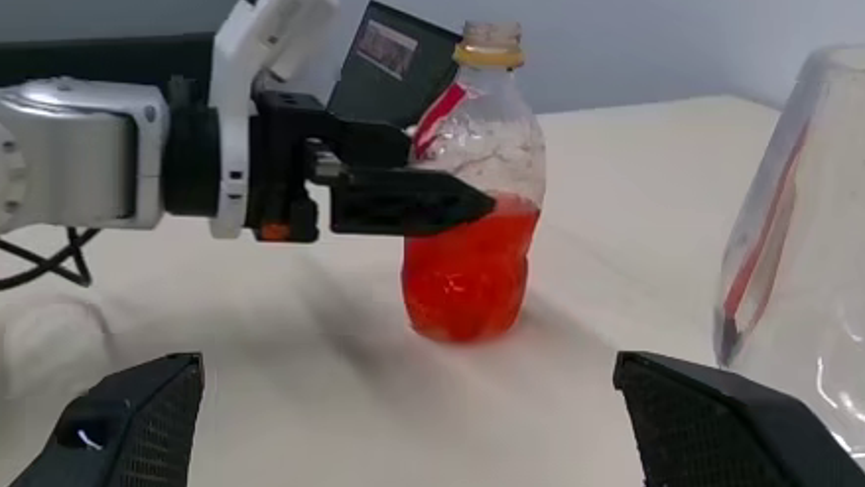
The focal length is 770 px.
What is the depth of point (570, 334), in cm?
39.7
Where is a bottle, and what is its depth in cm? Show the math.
Location: (477, 231)
Opposite edges: (464, 342), (491, 24)
Apparent span = sqrt((491 - 464)^2 + (342 - 24)^2) = 319 px
Real span ≈ 15.7 cm
Depth = focal length * real span / apparent span = 770 * 15.7 / 319 = 37.9 cm
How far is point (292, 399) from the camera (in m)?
0.345
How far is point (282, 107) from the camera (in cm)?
32.9
